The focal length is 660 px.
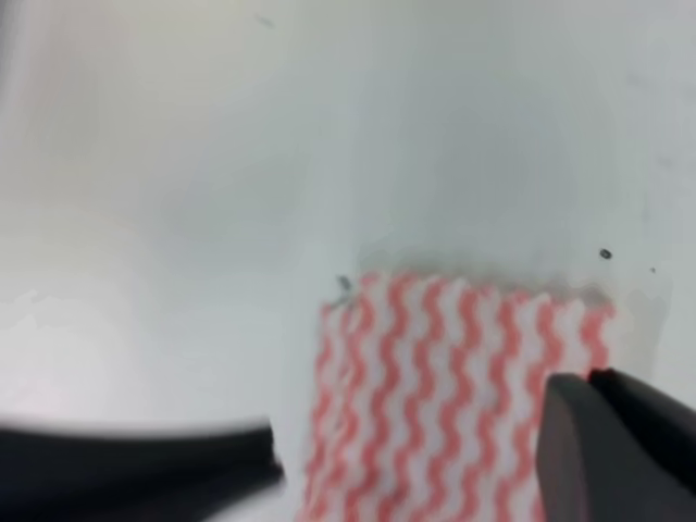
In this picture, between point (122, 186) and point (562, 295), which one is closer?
point (562, 295)

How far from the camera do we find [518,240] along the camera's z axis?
0.240 meters

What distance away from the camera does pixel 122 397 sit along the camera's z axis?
32.6cm

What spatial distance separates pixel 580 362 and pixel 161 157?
0.204 metres

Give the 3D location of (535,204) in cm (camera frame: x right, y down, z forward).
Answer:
(7.1, -2.7, 23.7)

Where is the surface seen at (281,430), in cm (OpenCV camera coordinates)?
(-2.4, 6.4, 28.6)

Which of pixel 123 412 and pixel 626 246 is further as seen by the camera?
pixel 123 412

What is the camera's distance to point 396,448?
262 mm

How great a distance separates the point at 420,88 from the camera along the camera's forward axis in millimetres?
253

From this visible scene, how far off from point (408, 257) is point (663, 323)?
92mm

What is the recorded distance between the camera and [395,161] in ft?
0.851

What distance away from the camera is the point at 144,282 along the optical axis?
1.048 feet

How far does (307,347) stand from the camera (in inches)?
11.04

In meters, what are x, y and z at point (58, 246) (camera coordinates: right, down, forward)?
(-0.143, -0.018, 0.343)

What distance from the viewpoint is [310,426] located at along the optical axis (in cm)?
27.9

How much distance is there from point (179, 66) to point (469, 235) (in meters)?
0.155

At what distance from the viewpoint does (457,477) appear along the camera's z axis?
25.2cm

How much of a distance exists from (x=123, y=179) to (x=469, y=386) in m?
0.191

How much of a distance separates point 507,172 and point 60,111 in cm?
22.8

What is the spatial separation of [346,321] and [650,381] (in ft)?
0.370
